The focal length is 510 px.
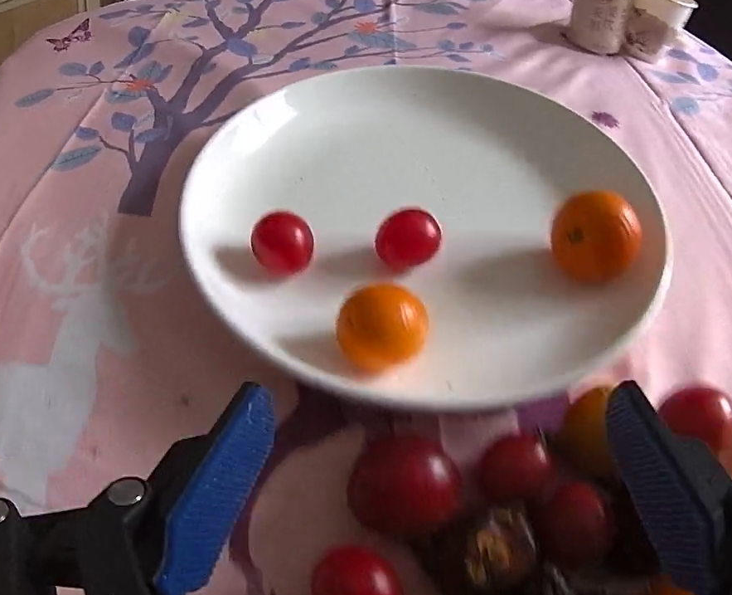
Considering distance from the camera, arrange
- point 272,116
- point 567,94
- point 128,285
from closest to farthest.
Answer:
point 128,285
point 272,116
point 567,94

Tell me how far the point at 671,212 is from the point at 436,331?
0.201 m

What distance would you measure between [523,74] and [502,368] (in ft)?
1.048

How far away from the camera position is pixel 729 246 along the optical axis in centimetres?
27.7

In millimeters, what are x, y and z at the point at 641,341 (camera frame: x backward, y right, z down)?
(-235, 140, 25)

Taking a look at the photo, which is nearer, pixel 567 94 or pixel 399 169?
pixel 399 169

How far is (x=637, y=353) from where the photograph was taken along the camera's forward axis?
0.754ft

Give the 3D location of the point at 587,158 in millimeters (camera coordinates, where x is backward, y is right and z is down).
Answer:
(-292, 139, -88)

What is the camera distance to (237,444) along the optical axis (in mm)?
99

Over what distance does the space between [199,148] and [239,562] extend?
262 mm

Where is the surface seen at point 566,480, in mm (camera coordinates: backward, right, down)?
(-174, 74, 71)

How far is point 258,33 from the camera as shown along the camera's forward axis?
0.459 metres

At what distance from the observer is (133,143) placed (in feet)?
1.095

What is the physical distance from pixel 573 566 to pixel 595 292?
0.456 feet

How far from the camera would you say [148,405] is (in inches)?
8.26

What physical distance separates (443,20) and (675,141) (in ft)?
0.913

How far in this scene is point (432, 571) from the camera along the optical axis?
0.161m

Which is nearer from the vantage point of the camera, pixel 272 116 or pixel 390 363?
pixel 390 363

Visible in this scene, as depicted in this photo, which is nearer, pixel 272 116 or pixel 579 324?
pixel 579 324

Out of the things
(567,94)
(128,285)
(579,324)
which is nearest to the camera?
(579,324)

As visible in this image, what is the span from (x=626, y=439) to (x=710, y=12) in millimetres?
1581

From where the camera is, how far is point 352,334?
198 millimetres

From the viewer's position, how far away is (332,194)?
0.957 ft
